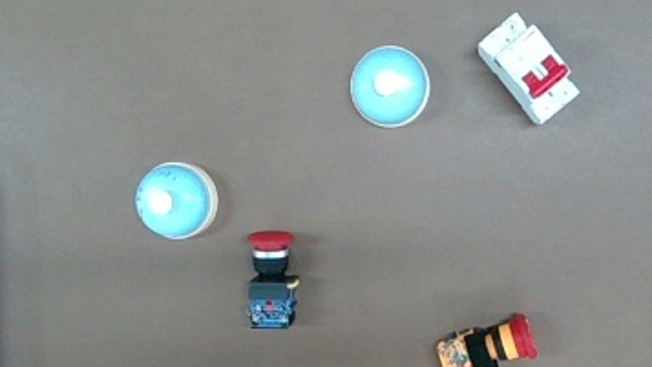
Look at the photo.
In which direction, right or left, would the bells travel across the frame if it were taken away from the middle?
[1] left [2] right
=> [1] left
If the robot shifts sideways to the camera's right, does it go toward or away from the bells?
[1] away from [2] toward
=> [1] away from
